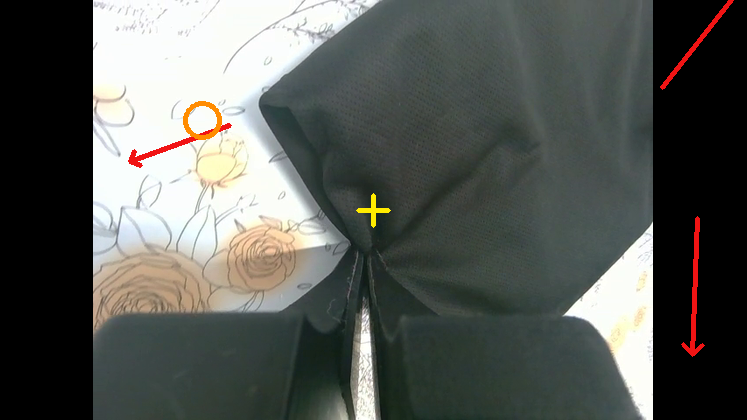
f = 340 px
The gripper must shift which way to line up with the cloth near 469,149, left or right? Right.
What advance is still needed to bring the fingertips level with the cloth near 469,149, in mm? 39 millimeters.
